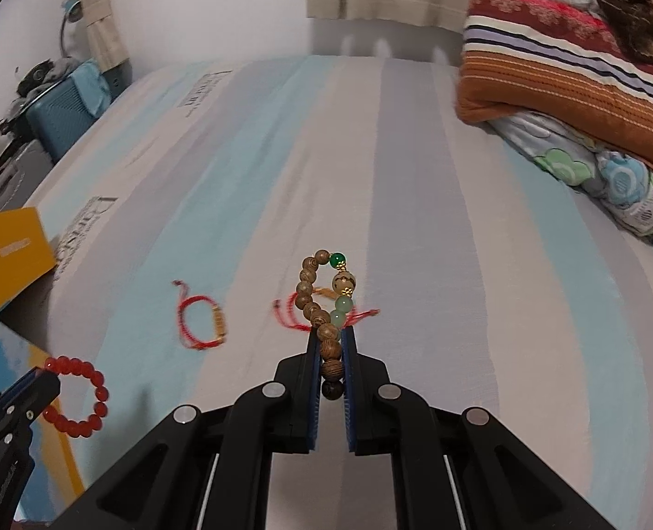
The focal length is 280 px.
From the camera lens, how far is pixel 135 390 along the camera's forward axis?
233mm

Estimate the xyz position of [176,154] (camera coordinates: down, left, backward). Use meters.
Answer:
(-0.231, 0.314, -0.504)

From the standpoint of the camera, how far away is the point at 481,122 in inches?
22.03

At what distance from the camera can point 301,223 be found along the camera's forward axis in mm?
372

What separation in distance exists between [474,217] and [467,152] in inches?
7.59

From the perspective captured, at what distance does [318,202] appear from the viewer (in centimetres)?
39.6

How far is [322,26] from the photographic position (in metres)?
0.708

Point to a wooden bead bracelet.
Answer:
(322, 307)

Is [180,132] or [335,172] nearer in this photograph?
[335,172]

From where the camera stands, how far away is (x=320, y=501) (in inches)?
7.02

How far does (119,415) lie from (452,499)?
1.066 feet

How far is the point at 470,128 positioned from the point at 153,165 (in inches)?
27.47

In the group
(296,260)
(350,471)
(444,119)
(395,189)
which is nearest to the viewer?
(350,471)

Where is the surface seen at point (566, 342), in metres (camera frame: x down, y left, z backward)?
(0.096, -0.299, -0.251)

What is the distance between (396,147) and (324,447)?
481 millimetres

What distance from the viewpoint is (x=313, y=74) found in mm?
687

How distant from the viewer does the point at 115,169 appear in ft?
1.642

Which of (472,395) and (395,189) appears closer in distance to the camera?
(472,395)
